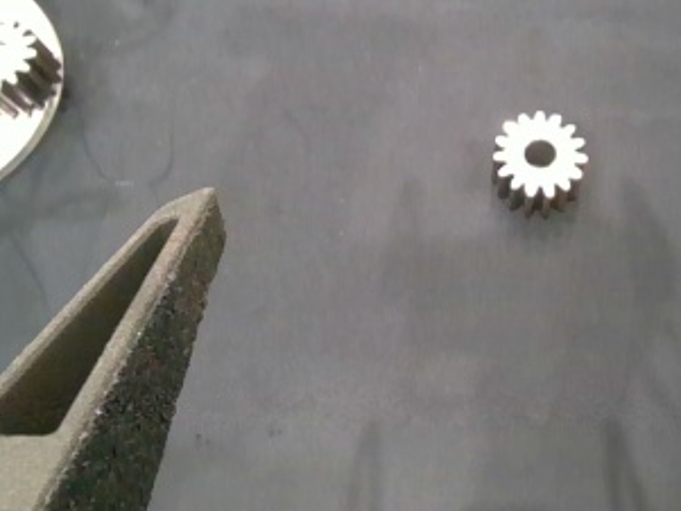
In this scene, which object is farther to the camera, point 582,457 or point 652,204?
point 652,204

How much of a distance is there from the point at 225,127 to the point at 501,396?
191 millimetres

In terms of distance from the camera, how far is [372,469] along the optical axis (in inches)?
12.57

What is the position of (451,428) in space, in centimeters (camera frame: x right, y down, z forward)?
(4.9, 7.6, 31.9)

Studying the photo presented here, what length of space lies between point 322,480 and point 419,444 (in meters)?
0.045

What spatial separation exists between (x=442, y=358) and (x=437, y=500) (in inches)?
2.40

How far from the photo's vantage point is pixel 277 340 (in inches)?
13.51

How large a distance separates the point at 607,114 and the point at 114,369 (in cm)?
31.6

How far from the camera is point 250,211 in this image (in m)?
0.365

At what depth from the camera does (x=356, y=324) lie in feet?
1.113

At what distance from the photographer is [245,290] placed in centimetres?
35.3

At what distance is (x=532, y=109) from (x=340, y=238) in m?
0.115

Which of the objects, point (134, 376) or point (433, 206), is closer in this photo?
point (134, 376)

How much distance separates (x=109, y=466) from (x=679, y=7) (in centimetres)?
37.3

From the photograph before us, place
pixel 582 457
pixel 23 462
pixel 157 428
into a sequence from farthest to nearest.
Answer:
pixel 582 457, pixel 157 428, pixel 23 462

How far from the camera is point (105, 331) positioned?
0.099 meters

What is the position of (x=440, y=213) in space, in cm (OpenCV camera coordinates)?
(4.8, -2.0, 34.9)

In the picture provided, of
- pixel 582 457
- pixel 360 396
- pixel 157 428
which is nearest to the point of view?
pixel 157 428

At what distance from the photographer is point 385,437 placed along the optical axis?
32.2cm

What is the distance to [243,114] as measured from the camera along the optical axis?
1.252 ft

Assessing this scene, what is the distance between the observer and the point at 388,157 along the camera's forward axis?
1.185 feet

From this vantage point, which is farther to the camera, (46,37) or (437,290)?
(46,37)

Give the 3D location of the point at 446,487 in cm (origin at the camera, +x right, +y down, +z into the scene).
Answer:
(4.6, 9.9, 31.2)
